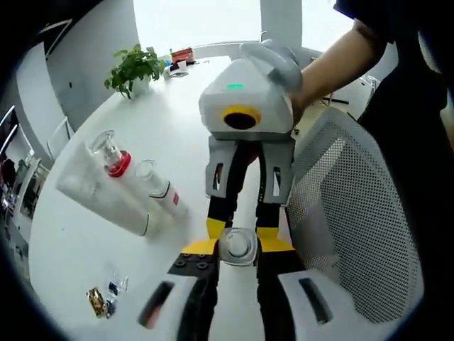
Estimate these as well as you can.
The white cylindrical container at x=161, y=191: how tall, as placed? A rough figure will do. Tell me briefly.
I'd say 12 centimetres.

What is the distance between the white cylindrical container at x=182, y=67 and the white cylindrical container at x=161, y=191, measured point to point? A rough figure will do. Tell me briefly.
124 centimetres or so.

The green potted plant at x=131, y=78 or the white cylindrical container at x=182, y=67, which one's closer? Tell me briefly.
Should be the green potted plant.

